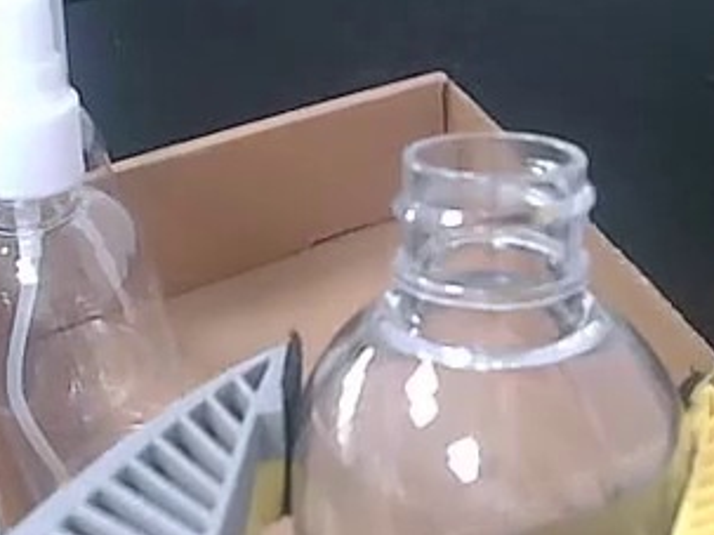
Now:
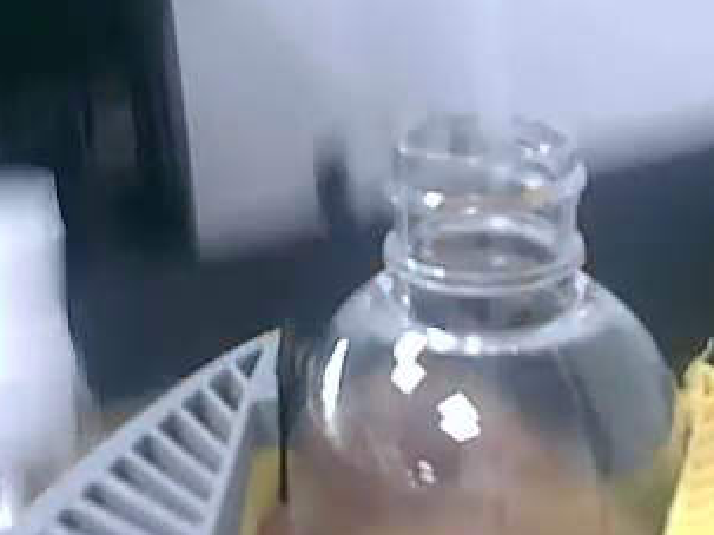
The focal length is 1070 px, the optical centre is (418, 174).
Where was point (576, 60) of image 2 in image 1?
out of view
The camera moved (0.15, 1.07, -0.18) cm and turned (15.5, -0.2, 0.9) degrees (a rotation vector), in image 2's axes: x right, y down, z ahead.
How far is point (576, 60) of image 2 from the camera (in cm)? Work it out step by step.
Same point in image 1: out of view, so can't triangulate
Depth ~ 127.0 cm
